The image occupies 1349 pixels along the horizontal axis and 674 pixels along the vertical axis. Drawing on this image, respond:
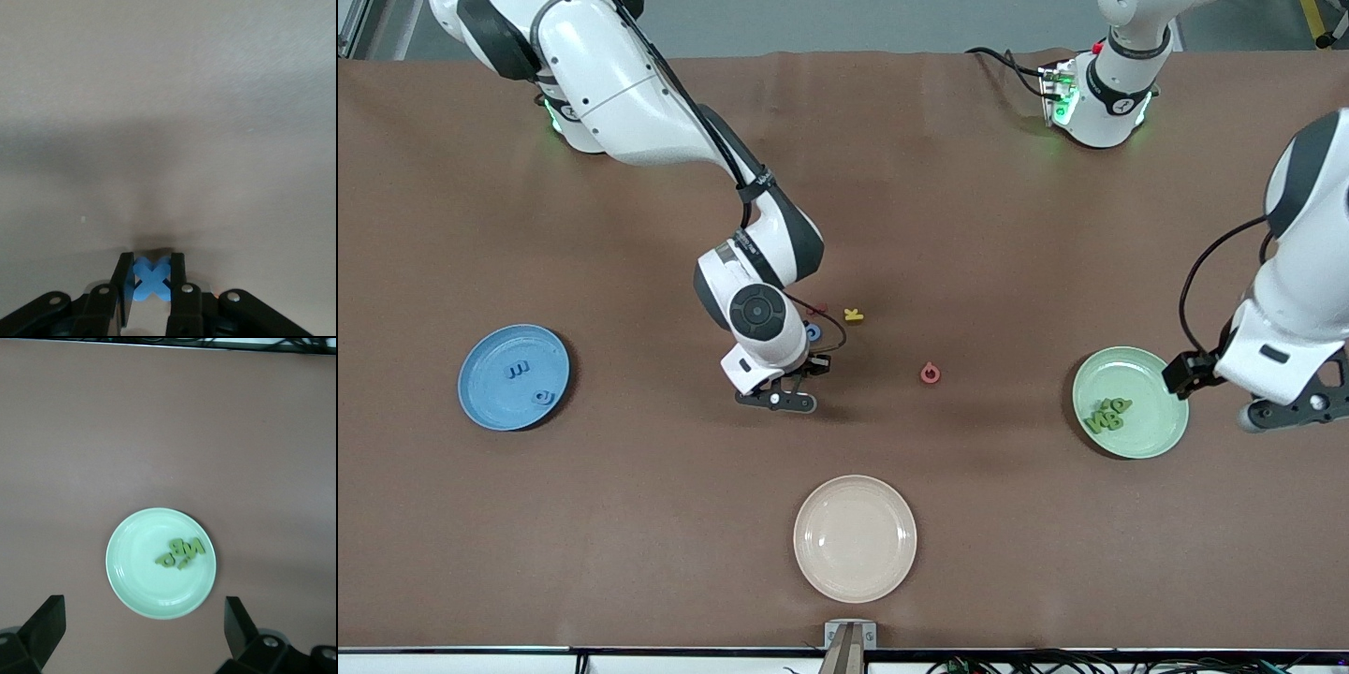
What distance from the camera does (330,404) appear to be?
0.462 meters

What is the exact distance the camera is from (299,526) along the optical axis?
0.473 m

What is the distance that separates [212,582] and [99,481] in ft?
0.923

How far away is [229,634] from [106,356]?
1.752ft

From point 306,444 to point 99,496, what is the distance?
1.258 ft

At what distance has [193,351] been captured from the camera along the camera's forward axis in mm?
491

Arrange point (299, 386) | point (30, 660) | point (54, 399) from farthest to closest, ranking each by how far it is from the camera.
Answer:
point (54, 399)
point (299, 386)
point (30, 660)

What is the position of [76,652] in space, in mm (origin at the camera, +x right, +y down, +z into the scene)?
(-184, 295, 535)

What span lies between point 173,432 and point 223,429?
89 mm

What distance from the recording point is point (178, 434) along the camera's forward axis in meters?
0.498

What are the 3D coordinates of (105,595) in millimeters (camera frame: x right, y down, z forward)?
(-122, 176, 524)

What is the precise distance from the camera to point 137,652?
1.698ft

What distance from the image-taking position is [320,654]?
9.7 cm

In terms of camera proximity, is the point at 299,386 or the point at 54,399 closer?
the point at 299,386

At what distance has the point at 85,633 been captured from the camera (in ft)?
1.743

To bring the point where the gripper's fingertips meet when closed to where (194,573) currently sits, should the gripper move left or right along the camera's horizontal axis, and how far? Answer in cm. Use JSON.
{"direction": "right", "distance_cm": 6.3}

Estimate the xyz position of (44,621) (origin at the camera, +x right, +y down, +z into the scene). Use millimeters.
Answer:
(-57, 53, 122)

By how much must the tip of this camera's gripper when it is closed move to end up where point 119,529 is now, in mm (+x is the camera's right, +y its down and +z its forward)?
(-75, -20, 329)

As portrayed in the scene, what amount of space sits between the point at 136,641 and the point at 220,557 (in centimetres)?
23.1

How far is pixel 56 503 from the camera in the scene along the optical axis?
1.750ft

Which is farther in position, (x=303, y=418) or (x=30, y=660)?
(x=303, y=418)

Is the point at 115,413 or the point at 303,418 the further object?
the point at 115,413

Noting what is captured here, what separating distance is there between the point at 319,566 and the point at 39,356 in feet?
2.158

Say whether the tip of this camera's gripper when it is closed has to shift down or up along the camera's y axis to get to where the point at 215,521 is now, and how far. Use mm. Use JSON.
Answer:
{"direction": "up", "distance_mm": 36}

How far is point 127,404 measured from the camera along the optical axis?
1.672ft

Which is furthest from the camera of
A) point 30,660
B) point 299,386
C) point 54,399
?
point 54,399

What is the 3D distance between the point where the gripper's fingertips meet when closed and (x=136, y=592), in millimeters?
359
